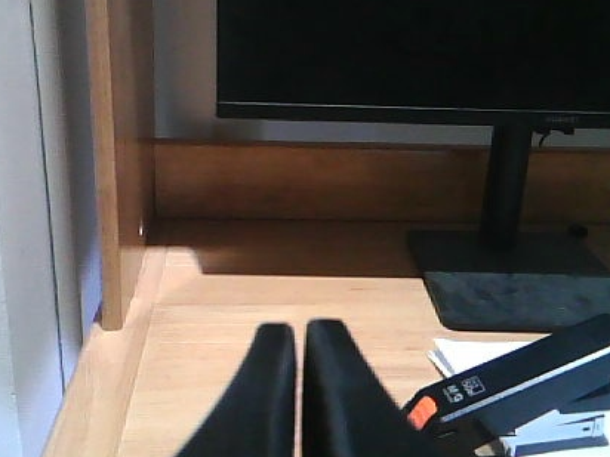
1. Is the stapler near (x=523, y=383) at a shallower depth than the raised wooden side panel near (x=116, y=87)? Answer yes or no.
yes
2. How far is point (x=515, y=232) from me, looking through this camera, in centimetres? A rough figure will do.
It's 68 cm away.
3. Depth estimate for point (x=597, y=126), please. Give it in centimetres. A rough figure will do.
It's about 58 cm away.
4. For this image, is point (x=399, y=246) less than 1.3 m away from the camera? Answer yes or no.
yes
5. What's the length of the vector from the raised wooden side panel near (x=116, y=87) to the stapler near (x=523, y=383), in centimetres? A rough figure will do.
Best guess: 32 cm.
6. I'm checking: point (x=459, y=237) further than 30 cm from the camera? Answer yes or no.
yes
